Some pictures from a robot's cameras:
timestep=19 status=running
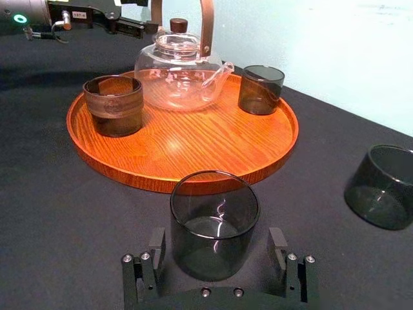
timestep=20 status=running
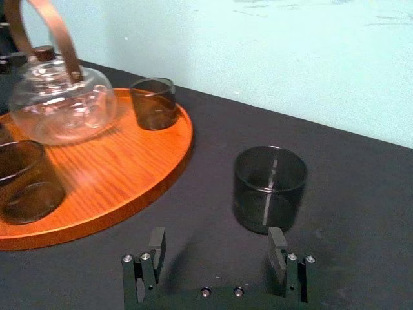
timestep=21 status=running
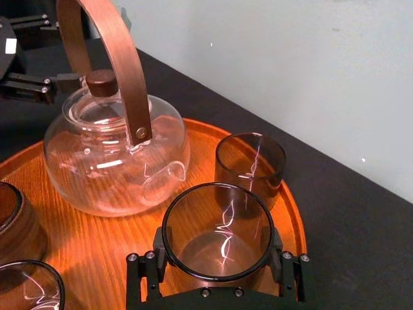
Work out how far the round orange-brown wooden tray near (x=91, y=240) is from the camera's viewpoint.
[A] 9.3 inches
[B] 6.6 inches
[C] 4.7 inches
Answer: A
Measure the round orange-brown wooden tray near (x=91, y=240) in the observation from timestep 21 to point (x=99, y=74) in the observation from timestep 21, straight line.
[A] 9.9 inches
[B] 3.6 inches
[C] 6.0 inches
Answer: C
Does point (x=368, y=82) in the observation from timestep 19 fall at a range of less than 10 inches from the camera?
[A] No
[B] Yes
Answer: A
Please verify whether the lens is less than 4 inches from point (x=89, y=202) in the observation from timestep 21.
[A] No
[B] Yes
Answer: A
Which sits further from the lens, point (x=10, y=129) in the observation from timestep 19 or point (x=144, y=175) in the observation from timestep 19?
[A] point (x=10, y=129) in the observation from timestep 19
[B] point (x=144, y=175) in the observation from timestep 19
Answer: A
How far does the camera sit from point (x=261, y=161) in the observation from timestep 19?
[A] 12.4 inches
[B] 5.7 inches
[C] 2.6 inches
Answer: A
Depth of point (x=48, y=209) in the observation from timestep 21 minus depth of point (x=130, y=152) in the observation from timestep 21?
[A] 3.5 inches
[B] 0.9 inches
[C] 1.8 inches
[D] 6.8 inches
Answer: C
